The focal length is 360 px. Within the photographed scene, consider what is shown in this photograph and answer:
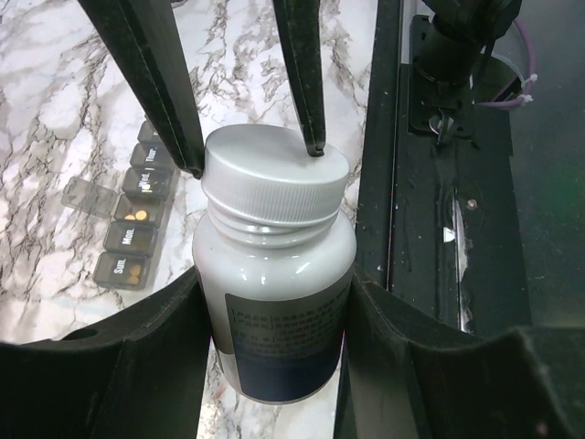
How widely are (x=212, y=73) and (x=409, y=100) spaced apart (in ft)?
0.76

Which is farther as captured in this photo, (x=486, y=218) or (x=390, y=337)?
(x=486, y=218)

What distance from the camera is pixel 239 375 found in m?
0.12

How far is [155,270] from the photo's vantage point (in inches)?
12.39

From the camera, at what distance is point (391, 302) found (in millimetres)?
98

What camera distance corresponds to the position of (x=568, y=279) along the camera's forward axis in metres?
0.33

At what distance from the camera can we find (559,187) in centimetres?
36.9

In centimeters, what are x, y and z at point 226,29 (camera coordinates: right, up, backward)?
(-8.8, 25.0, -45.7)

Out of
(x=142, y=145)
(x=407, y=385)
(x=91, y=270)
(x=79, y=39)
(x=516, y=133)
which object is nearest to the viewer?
(x=407, y=385)

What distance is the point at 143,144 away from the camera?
0.34m

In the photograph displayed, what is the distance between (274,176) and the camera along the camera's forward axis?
7.9cm

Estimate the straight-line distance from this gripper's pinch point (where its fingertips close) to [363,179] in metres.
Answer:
0.25

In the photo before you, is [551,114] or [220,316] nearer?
[220,316]

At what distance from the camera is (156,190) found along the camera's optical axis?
1.069 ft

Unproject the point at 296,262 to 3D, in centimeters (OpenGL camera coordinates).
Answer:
(0.0, -1.0, -9.3)

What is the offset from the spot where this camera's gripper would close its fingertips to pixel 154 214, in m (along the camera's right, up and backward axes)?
(-0.122, 0.027, -0.175)

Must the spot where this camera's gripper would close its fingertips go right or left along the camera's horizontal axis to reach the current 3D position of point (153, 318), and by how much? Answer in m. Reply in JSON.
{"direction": "left", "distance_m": 0.028}

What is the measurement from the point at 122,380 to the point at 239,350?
47 millimetres

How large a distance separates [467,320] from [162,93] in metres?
0.31

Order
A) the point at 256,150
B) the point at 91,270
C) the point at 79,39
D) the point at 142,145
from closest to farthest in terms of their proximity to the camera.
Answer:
the point at 256,150 → the point at 91,270 → the point at 142,145 → the point at 79,39

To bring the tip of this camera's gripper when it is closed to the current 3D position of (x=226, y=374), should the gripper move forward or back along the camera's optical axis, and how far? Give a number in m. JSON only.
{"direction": "back", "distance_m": 0.019}

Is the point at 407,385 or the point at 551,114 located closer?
the point at 407,385

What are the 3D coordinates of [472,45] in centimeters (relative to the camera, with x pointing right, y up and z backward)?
(18.4, 18.6, -36.9)

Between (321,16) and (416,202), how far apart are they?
297 mm

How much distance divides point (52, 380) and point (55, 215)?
0.34m

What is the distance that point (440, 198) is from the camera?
36.0cm

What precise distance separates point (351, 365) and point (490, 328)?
23.9cm
